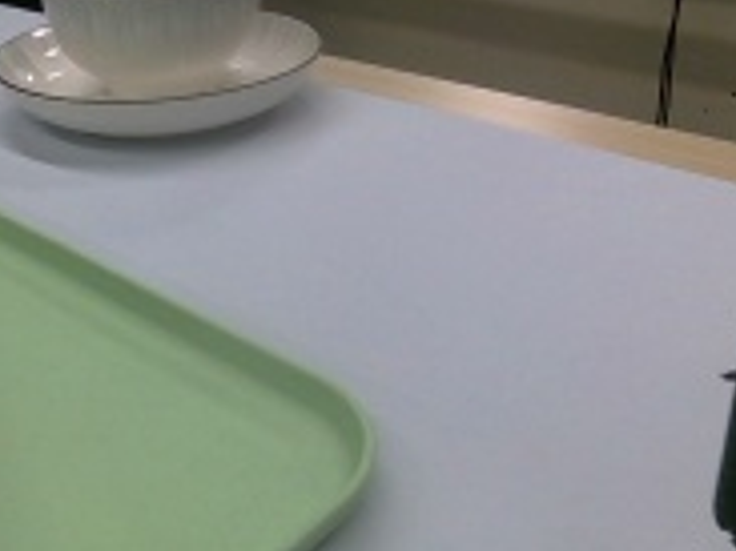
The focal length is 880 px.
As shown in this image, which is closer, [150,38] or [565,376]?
[565,376]

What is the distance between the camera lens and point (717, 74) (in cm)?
151.0

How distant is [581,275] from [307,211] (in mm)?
111

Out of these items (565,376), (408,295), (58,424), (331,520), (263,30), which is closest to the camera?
(331,520)

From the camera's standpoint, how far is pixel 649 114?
5.236 feet

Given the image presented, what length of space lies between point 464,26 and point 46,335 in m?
1.540

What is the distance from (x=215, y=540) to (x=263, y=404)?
0.052m

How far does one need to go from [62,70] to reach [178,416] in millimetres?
293

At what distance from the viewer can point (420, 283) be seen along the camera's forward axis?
0.323 m

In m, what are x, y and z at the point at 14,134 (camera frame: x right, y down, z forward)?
(-0.184, -0.074, 0.434)

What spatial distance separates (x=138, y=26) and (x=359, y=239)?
16.0 cm

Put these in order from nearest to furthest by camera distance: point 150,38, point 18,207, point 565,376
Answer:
point 565,376
point 18,207
point 150,38

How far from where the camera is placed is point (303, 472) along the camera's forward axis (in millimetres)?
231

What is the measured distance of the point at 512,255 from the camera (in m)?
0.343

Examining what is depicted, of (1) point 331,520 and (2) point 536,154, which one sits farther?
(2) point 536,154

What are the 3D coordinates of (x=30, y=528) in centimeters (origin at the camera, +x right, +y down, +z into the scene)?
(-8.5, 6.4, 20.7)

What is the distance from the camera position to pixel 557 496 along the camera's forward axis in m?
0.236

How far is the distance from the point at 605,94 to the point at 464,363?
1426mm

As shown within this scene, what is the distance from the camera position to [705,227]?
0.367m

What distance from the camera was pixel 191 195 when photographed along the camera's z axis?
1.242ft

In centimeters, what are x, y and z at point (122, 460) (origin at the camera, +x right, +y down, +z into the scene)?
(-6.7, 5.0, 22.9)

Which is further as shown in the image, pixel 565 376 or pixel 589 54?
pixel 589 54

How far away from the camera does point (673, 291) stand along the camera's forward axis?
32.5cm
